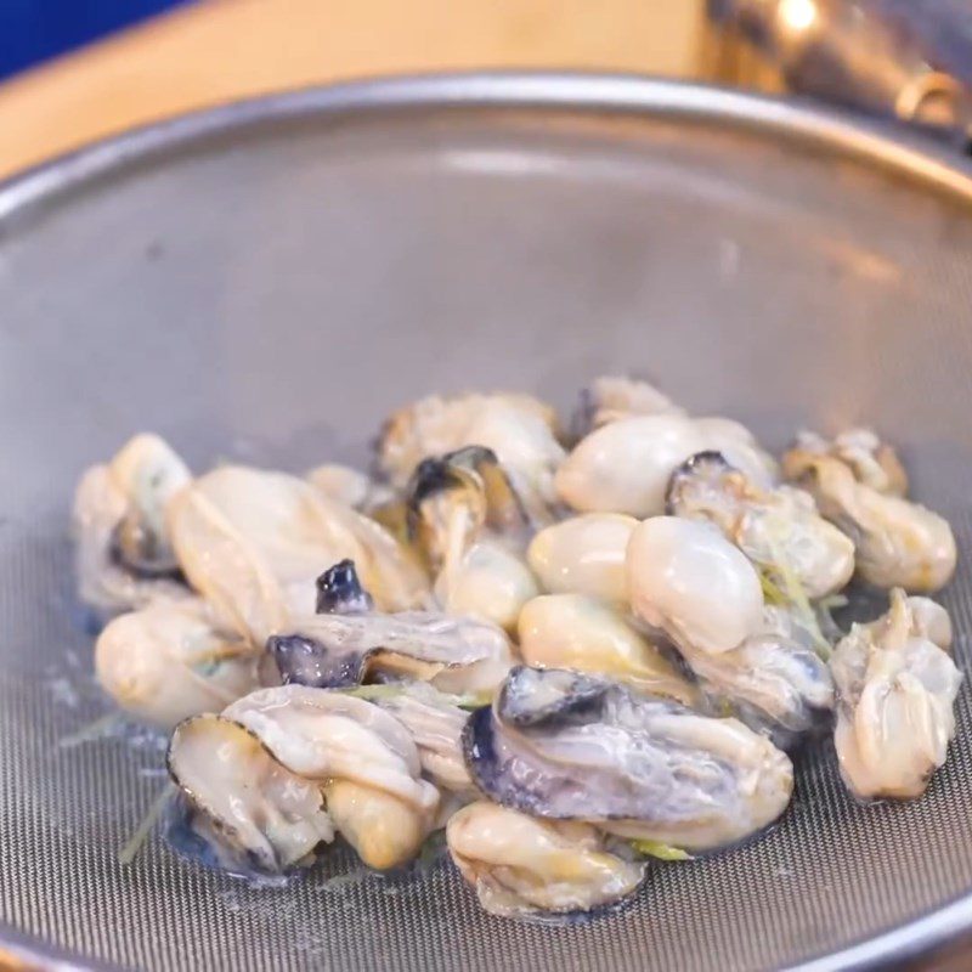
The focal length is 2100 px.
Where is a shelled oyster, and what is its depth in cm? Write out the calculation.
Pixel: (623, 762)
Endpoints: (468, 725), (789, 798)
Size in the image = sqrt((789 - 468)**2 + (798 - 725)**2) = 329 px
Real size ~ 5.7 cm
Distance = focal length * real size / size in the image = 2100 * 5.7 / 329 = 36.4 cm
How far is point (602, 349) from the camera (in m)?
0.485
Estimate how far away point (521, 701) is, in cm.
36.3
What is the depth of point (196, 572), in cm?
43.3
